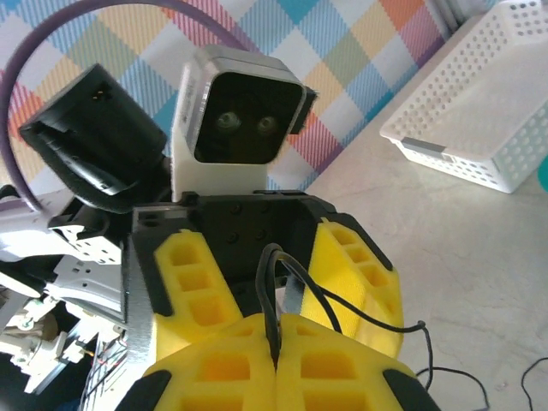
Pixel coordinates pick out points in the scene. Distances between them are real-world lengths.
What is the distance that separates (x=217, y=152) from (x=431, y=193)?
44.6 cm

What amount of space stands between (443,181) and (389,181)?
97 mm

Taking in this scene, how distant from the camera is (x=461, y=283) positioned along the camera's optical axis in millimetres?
398

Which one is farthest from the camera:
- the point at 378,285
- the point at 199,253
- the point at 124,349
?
the point at 124,349

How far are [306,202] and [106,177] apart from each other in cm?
11.8

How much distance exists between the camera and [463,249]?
0.421 meters

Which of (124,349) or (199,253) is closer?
(199,253)

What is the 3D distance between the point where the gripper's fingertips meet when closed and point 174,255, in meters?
0.049

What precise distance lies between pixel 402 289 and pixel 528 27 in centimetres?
46.8

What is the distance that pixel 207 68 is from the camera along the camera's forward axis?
13.2 cm

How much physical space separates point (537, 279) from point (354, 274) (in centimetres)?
32.1

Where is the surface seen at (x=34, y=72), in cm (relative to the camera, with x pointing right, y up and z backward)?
(-40.7, 23.2, -57.6)

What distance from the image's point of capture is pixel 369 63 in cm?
76.0

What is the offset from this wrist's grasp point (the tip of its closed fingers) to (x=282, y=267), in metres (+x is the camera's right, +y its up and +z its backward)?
(0.006, 0.002, -0.092)

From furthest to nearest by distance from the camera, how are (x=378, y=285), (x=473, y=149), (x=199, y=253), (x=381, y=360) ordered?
1. (x=473, y=149)
2. (x=378, y=285)
3. (x=199, y=253)
4. (x=381, y=360)

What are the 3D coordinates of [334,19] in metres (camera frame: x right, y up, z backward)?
(0.135, 0.392, -0.699)

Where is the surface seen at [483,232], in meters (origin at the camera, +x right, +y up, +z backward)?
(0.267, -0.032, -0.417)

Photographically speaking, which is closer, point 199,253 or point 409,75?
point 199,253

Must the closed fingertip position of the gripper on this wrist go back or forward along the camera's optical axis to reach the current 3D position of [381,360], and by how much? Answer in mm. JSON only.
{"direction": "back", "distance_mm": 27}

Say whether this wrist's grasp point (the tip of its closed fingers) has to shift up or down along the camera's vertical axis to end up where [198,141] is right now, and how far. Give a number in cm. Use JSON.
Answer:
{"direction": "up", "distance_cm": 6.3}

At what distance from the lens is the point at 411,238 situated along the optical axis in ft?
1.596

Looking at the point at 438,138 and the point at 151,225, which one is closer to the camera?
the point at 151,225

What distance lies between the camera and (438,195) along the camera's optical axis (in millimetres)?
497

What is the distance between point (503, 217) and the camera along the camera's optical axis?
0.410 m

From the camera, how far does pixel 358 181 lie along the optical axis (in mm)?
649

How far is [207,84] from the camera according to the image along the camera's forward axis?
13.0cm

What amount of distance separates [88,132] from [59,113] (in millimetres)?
16
